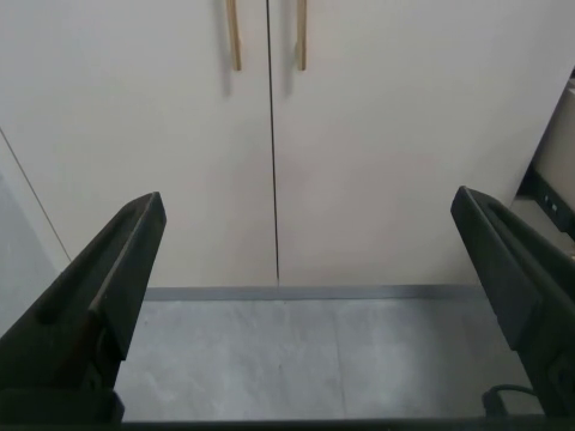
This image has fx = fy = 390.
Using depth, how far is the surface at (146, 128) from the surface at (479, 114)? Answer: 50.1 cm
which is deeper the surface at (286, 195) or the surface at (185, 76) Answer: the surface at (286, 195)
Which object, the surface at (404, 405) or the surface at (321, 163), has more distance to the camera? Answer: the surface at (404, 405)
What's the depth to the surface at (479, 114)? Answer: 58.1 cm
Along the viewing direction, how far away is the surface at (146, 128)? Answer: 58.4 cm
